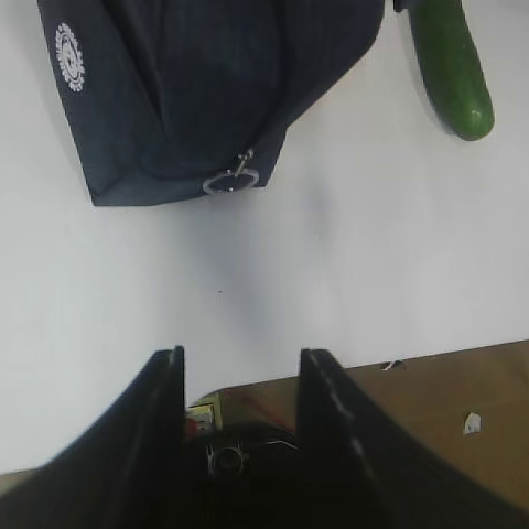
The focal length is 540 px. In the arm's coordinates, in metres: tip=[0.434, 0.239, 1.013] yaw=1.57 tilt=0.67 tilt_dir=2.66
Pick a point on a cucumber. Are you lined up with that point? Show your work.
Cucumber: pixel (449, 60)
Spot straight below the gripper: (105, 373)
Error right in the picture ≈ 0.248 m
Error up in the picture ≈ 0.243 m
Picture right, in the arm's axes = (cos(yaw), sin(yaw)) = (cos(1.57), sin(1.57)) = (0.001, 1.000)
Picture up, in the arm's axes = (-sin(yaw), cos(yaw)) = (-1.000, 0.001)
Move = error right × picture right + error up × picture up = 0.248 × (0.001, 1.000) + 0.243 × (-1.000, 0.001) = (-0.243, 0.248) m
New position = tip + move = (0.434, 0.239) + (-0.243, 0.248) = (0.191, 0.487) m
Distance to move = √((-0.243)² + 0.248²) = 0.347 m
Lined up (within 0.02 m)? 0.347 ≥ 0.02, so no
